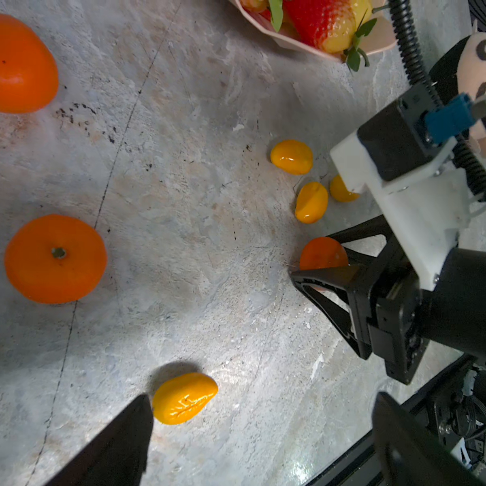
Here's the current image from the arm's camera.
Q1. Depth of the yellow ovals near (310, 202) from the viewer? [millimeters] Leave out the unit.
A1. 230

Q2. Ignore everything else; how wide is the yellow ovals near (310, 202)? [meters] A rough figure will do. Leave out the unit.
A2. 0.03

